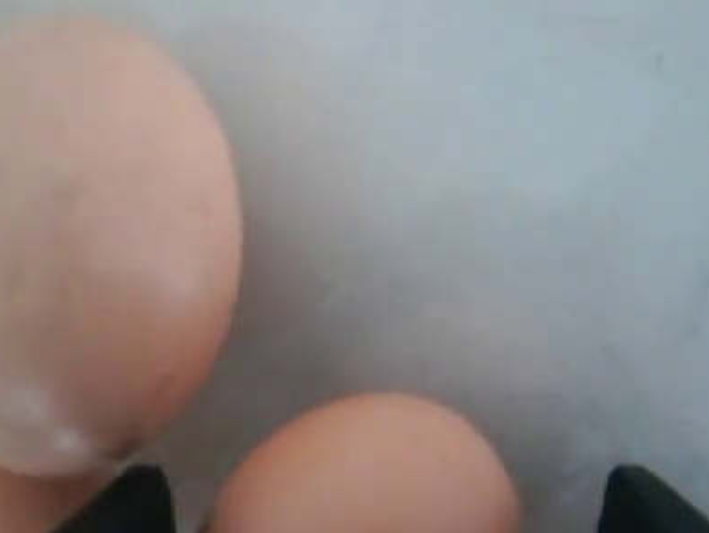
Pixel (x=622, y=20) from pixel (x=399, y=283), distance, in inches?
Around 1.8 in.
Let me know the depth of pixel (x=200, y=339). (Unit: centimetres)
It's 10.9 cm away.
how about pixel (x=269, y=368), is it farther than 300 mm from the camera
no
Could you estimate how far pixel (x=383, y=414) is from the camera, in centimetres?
I'd say 10.8 cm.
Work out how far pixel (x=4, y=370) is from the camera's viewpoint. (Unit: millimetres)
Pixel (x=4, y=370) sits about 103 mm away.
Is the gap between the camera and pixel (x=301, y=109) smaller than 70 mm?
no
